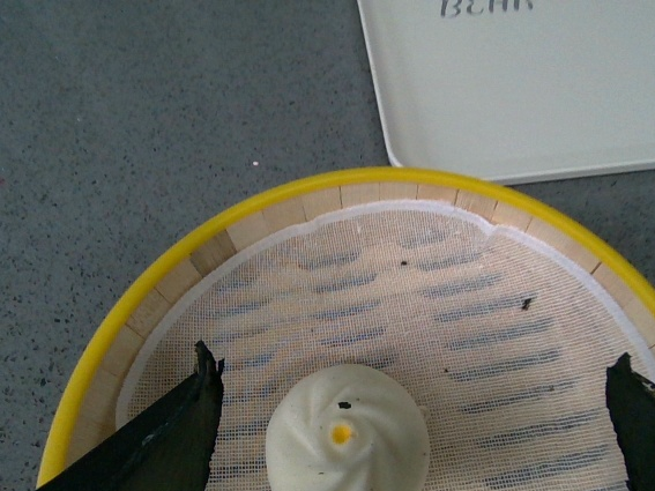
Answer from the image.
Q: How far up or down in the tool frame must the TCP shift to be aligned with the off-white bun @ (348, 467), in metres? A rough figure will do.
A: down 0.05
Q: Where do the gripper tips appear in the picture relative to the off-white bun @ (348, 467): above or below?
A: above
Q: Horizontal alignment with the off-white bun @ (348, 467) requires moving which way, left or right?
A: left
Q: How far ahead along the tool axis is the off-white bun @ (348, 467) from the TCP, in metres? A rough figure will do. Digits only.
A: 0.02
